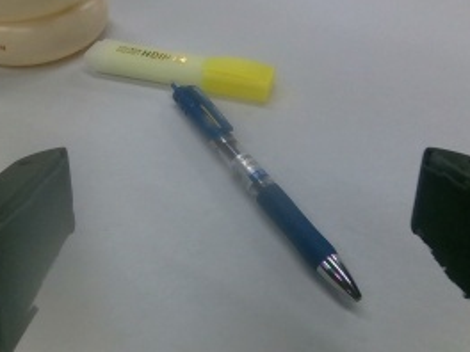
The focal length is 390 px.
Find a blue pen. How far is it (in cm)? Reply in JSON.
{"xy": [308, 240], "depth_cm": 14.6}
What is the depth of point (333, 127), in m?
0.21
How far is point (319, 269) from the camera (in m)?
0.14
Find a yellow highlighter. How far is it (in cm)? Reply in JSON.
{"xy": [232, 77], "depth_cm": 22.1}
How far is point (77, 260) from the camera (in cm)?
15.3
